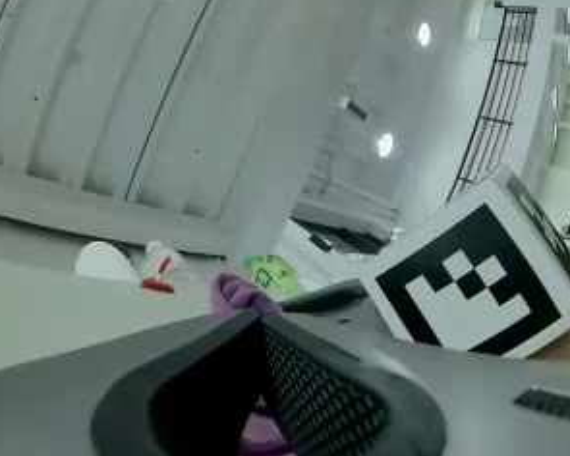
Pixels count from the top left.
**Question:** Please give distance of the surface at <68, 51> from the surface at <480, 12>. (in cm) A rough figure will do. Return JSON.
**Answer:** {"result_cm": 674}

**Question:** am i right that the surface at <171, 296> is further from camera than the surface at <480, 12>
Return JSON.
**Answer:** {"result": false}

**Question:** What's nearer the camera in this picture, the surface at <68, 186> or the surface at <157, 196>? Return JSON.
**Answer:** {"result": "surface at <68, 186>"}

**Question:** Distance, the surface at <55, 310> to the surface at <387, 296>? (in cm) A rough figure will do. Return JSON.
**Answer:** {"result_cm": 19}

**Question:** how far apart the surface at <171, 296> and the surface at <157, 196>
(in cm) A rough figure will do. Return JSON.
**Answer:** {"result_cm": 114}

